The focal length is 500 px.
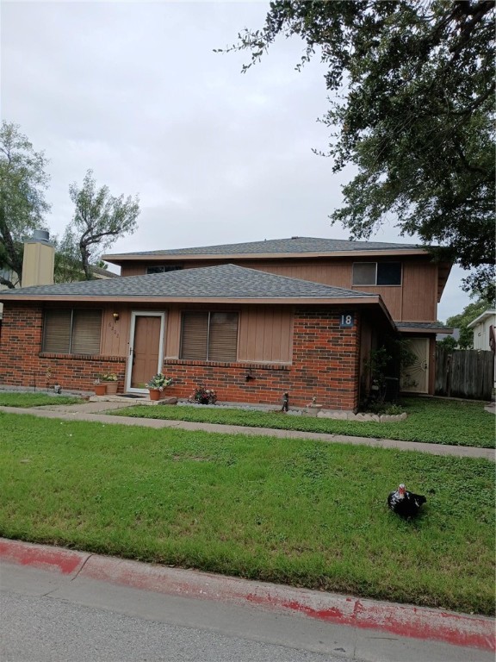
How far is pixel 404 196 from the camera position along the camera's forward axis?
46.4 feet

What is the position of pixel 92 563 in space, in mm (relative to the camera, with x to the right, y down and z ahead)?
(-1146, 1711, 3652)

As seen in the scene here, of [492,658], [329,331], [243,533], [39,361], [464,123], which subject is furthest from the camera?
[39,361]

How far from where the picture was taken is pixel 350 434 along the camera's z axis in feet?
24.9

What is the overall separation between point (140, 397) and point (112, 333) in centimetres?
200

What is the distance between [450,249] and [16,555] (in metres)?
14.2

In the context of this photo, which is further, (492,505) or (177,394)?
(177,394)

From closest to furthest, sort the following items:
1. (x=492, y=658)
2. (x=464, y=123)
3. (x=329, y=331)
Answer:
(x=492, y=658), (x=464, y=123), (x=329, y=331)

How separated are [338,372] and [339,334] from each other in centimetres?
83

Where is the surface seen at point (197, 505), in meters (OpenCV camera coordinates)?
(-0.45, 1.54, 4.39)

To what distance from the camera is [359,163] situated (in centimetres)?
941

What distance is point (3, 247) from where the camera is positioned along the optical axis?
24.9 meters

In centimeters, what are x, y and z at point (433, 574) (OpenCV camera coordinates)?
(126, 165, 336)

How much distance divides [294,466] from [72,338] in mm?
9085

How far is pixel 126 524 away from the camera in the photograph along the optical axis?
4090 millimetres

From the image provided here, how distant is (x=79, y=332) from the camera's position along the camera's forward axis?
12883mm

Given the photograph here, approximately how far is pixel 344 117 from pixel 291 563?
6.91 m

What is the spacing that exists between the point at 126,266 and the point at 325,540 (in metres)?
17.9

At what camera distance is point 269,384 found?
1112 centimetres

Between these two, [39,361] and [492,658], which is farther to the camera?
[39,361]

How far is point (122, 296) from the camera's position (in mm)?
12086

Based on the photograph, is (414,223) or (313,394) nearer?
(313,394)

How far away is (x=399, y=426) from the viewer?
8664 mm
